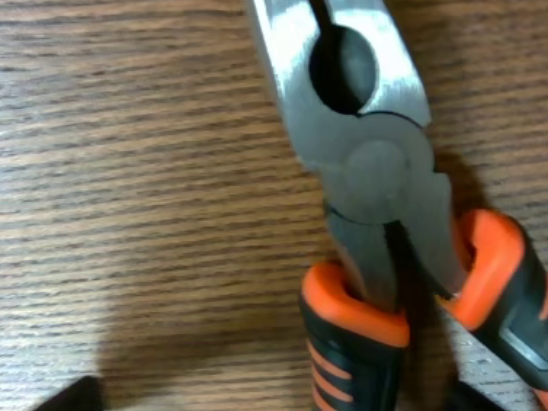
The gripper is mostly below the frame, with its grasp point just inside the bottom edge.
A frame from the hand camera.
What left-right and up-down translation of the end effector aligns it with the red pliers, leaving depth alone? right by 11 mm; up by 61 mm
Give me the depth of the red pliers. 66 mm
